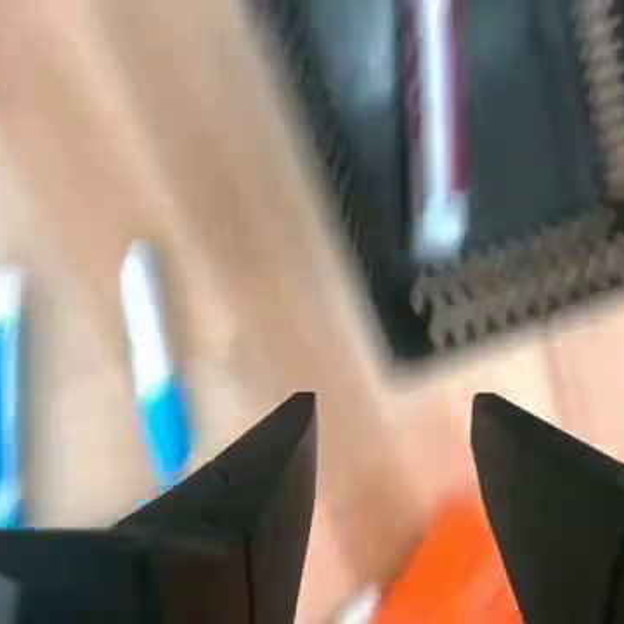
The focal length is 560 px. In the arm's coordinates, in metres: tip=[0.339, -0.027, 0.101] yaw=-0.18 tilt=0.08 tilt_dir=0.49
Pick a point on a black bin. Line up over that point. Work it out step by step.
Black bin: at (546, 156)
Where the gripper would land: (349, 273)
Error right in the picture ≈ 0.071 m
Error up in the picture ≈ 0.043 m
Picture right, in the arm's axes = (cos(yaw), sin(yaw)) = (cos(-0.18), sin(-0.18)) = (0.984, -0.179)
Picture up, in the arm's axes = (-sin(yaw), cos(yaw)) = (0.179, 0.984)
Move = error right * picture right + error up * picture up = 0.071 * (0.984, -0.179) + 0.043 * (0.179, 0.984) = (0.078, 0.030) m
Target = tip + move = (0.339, -0.027) + (0.078, 0.030) = (0.417, 0.003) m
Distance to move = sqrt(0.078^2 + 0.030^2) = 0.084 m
Lined up before the move (within 0.02 m)? 0.084 >= 0.02, so no
